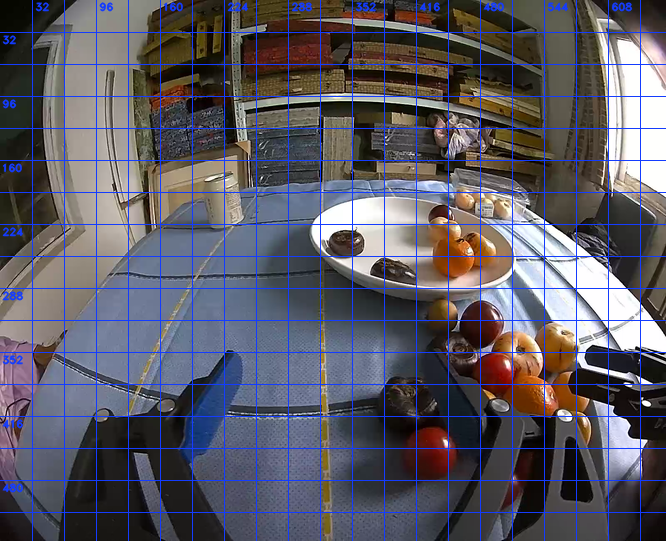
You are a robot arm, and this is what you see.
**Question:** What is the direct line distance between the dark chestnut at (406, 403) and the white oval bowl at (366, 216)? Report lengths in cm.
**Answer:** Roughly 29.7 cm.

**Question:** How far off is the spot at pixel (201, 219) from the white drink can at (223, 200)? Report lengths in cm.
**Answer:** I get 10.9 cm.

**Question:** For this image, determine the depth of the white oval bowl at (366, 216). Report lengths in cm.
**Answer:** About 37.6 cm.

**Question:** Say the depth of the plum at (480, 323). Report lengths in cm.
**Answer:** Depth: 17.3 cm.

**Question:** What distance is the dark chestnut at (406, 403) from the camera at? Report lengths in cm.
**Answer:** Depth: 13.4 cm.

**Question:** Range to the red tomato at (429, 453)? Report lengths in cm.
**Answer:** Approximately 10.2 cm.

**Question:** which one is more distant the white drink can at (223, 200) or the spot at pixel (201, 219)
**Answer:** The spot at pixel (201, 219) is further away.

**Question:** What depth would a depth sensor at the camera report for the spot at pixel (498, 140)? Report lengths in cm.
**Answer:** About 105.8 cm from the camera.

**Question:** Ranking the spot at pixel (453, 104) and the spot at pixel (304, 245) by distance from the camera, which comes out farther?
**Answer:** It would be the spot at pixel (453, 104).

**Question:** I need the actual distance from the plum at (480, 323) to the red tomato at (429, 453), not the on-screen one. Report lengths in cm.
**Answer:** They're about 11.0 cm apart.

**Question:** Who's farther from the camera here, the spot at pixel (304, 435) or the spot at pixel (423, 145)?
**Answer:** Probably the spot at pixel (423, 145).

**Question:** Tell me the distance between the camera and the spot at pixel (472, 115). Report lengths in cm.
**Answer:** It's roughly 109.0 cm from the lens.

